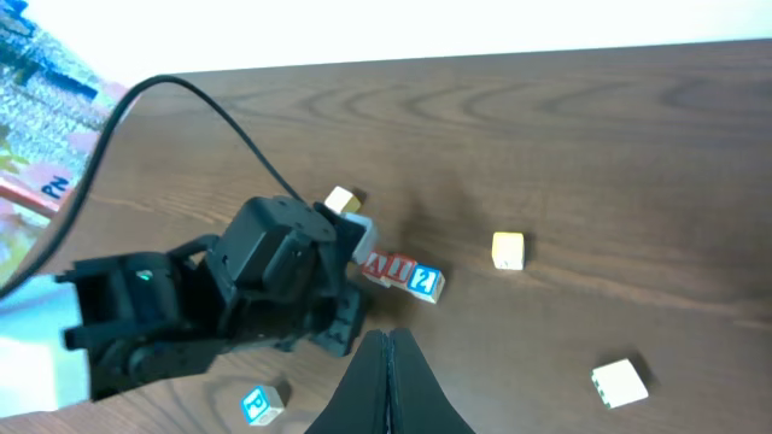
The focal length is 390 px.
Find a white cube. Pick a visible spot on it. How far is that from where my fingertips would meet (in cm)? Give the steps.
Where the fingertips would meet: at (381, 358), depth ≈ 9.5 cm
White cube: at (618, 381), depth ≈ 32.4 cm
Ahead = object depth - fingertip depth = 32.4 - 9.5 = 22.9 cm
Right of the fingertips ≈ 19.8 cm
Down from the fingertips ≈ 10.5 cm
Total distance = √(ahead² + right² + down²) = √(22.9² + 19.8² + 10.5²) = 32.0 cm
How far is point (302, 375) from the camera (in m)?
0.455
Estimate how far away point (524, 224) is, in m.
0.448
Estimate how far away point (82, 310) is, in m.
0.219
